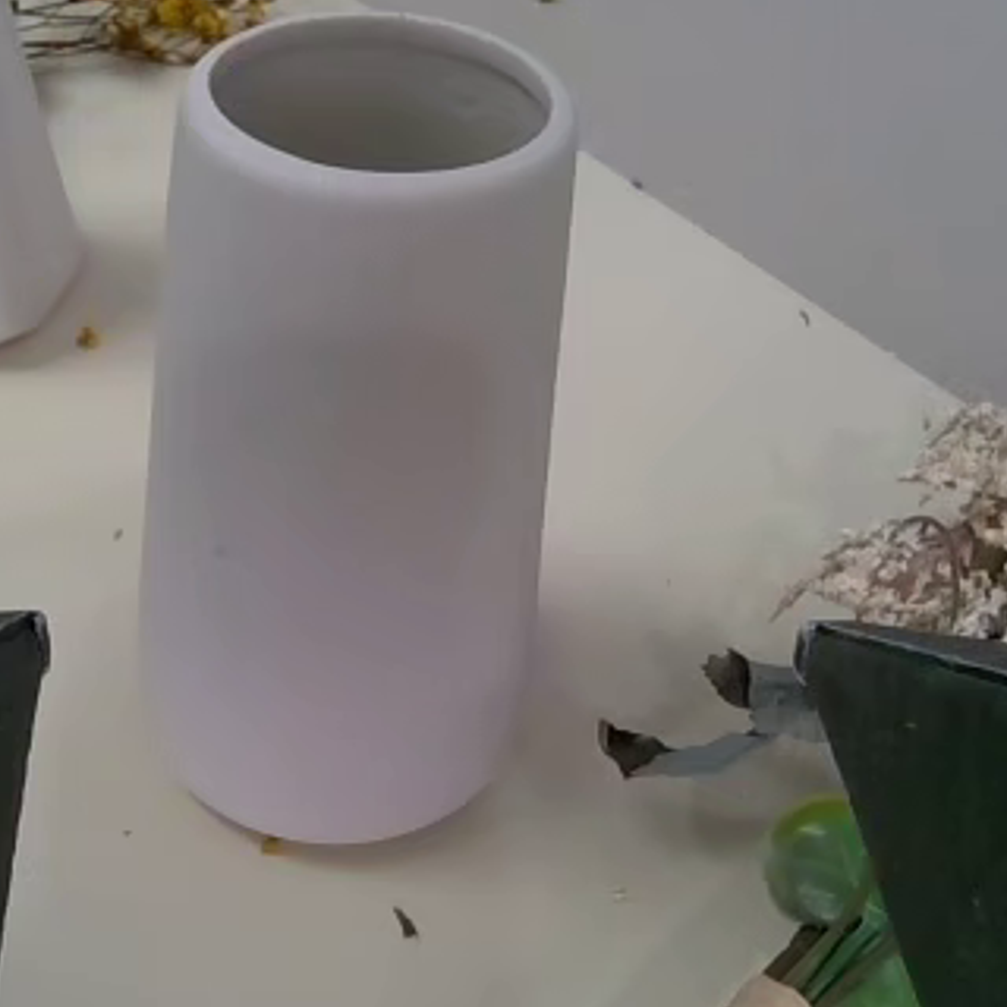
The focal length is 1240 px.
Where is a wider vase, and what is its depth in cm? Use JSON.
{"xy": [347, 438], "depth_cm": 18.3}
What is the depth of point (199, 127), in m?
0.174
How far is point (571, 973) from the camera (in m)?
0.239
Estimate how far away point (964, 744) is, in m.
0.081
